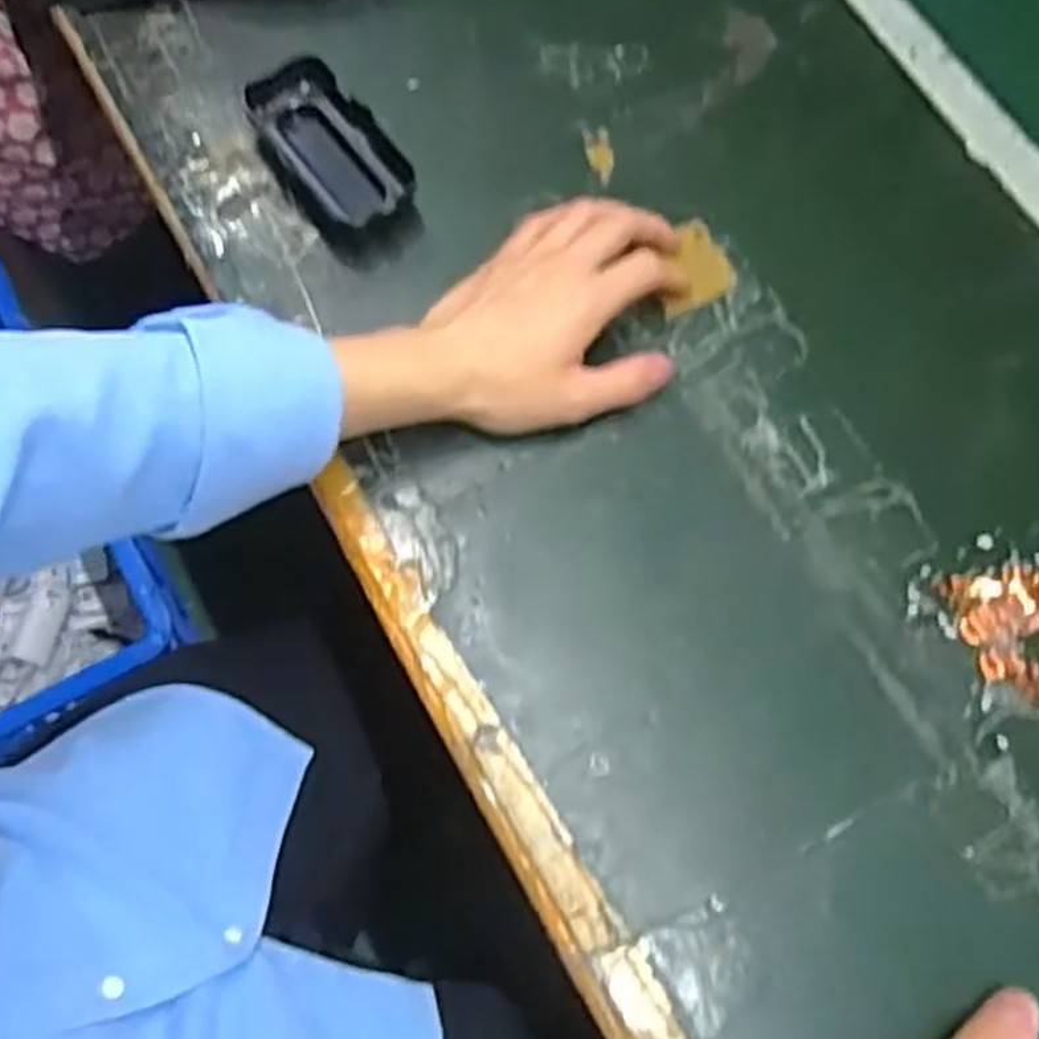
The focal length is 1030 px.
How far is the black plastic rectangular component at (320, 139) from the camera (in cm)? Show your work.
Opposite edges: (271, 73), (391, 228)
Physical size ≈ 10.9 cm
Size in the image = sqrt((391 - 271)^2 + (228 - 73)^2) = 196 px
Depth = focal length * physical size / size in the image = 1030 * 10.9 / 196 = 57.3 cm
